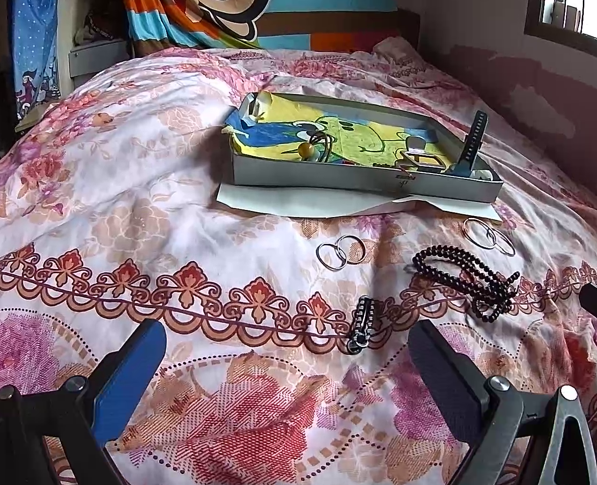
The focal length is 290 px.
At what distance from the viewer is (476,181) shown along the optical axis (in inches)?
11.93

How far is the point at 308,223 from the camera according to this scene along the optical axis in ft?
0.896

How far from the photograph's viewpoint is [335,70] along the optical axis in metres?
1.022

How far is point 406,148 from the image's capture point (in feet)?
1.094

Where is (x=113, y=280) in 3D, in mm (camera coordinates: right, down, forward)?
(-129, 27, 173)

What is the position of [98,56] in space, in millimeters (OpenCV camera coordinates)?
(-878, -826, 855)

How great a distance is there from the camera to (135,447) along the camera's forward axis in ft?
0.305

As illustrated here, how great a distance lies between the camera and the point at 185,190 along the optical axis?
10.43 inches

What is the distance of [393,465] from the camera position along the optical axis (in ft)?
0.363

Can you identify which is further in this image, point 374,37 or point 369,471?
point 374,37

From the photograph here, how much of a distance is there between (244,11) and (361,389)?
64.00 inches

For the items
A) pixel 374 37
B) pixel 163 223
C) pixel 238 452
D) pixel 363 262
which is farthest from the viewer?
pixel 374 37

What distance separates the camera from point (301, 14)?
3.956 feet

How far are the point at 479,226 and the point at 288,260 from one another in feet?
0.725

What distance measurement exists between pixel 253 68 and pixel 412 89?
661mm

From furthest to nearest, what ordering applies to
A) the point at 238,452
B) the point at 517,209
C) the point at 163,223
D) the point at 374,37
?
the point at 374,37 → the point at 517,209 → the point at 163,223 → the point at 238,452

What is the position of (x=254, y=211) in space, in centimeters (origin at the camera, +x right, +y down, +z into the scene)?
(-4.0, -2.9, 26.3)

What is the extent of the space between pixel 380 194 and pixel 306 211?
8.9 cm

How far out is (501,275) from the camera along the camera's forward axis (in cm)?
23.9

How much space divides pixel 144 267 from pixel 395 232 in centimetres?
23.1

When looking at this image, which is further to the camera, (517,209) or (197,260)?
(517,209)

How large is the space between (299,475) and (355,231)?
22.7 centimetres

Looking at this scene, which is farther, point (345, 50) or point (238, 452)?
point (345, 50)
